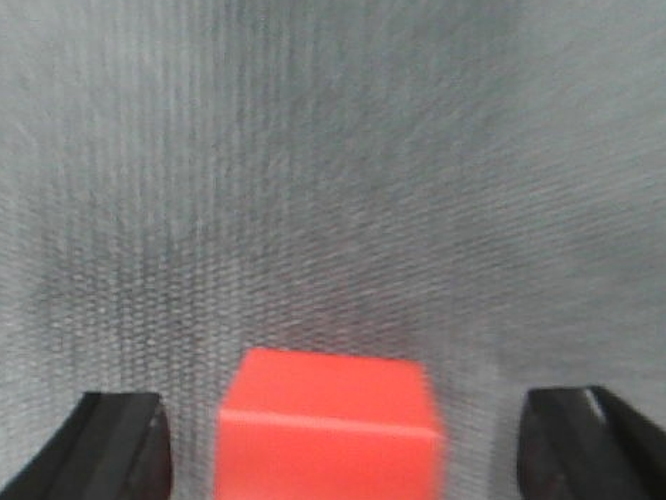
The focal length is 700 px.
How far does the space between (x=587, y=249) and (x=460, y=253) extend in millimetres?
23

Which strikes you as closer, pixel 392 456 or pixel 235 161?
pixel 392 456

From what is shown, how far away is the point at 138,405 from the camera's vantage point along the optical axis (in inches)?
4.25

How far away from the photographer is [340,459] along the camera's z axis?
10.0 centimetres

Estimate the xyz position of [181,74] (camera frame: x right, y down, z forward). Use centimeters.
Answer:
(-2.7, -3.1, 12.4)

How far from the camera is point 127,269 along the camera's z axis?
129 mm

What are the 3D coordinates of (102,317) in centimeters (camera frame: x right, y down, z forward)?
(-4.3, 1.3, 13.1)

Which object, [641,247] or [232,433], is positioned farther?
[641,247]

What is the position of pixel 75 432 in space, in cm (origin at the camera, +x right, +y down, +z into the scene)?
(-3.7, 2.6, 10.1)

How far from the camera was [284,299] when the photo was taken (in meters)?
0.13

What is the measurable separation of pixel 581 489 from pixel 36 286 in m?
0.10

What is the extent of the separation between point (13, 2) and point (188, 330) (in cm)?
6.5

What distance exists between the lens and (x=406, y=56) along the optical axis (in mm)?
123

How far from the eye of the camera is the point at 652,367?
132 millimetres

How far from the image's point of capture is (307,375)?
11.8 cm

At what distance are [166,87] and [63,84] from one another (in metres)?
0.02

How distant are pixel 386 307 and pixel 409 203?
0.02 metres

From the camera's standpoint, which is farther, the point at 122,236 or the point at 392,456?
the point at 122,236

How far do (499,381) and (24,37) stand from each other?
105mm

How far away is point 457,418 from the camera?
13.4 cm

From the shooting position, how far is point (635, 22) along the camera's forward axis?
122 mm
